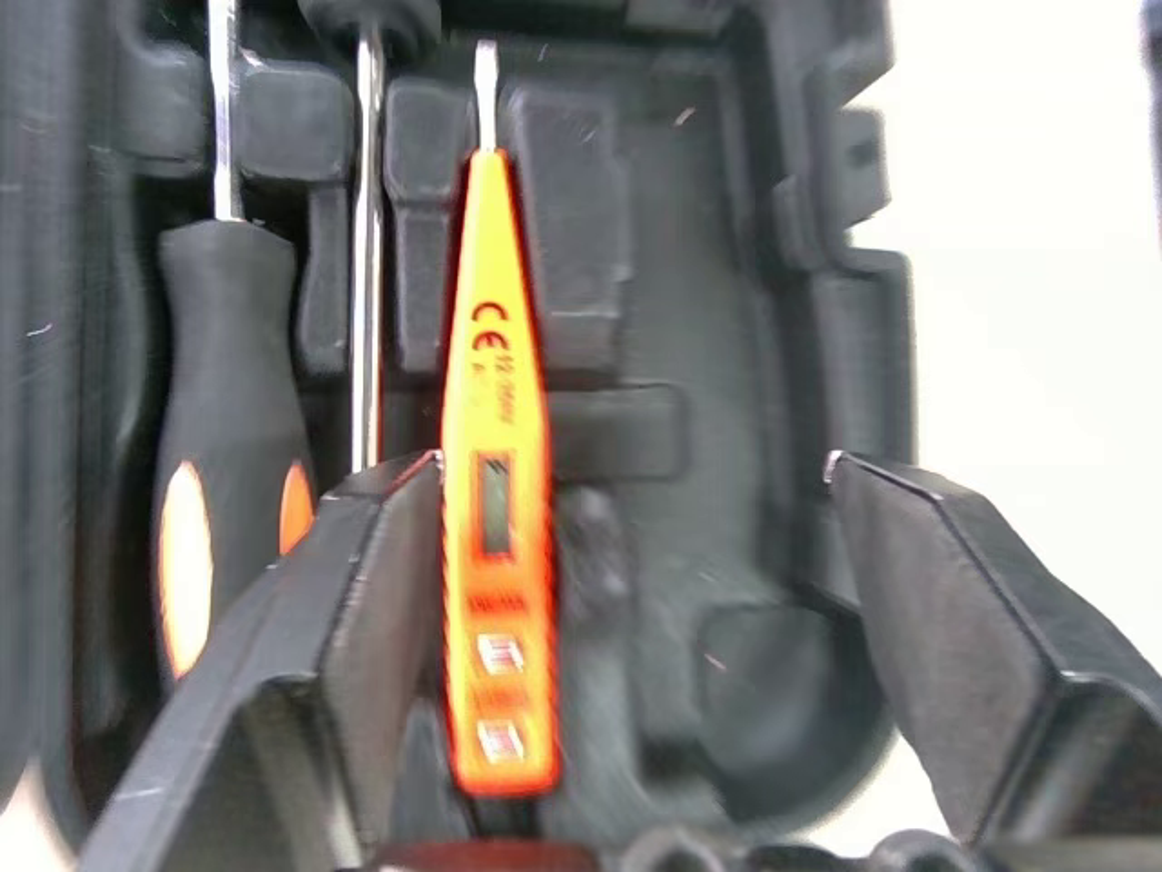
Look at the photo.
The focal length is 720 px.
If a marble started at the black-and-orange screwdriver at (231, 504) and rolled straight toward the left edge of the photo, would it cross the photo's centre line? no
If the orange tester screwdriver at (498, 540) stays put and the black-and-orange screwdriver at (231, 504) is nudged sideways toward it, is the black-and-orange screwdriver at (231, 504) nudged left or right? right
